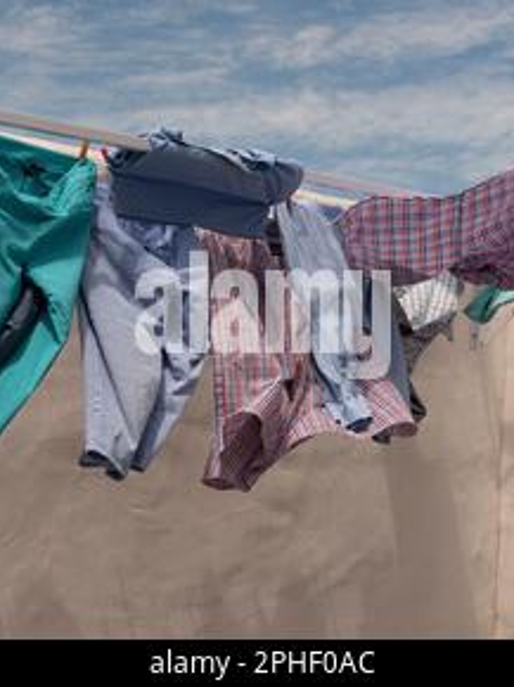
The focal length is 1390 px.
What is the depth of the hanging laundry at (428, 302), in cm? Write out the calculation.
Endpoints: (397, 302), (460, 283)
Actual span ≈ 19.3 cm
Span in pixels = √((460 − 397)² + (302 − 283)²) = 66 px
Depth = focal length × actual span ÷ span in pixels = 1390 × 19.3 ÷ 66 = 406.5 cm
